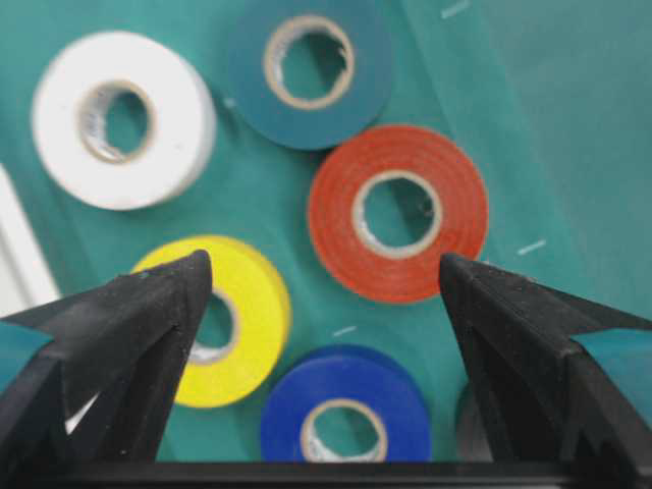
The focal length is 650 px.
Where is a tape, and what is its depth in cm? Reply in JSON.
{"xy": [105, 65], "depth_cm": 28.3}
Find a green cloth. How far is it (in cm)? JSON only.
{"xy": [451, 89], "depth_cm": 28.3}
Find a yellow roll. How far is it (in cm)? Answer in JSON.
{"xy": [248, 282], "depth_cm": 28.3}
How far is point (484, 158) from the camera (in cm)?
28.4
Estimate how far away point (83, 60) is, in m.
0.284
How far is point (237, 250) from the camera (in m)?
0.284
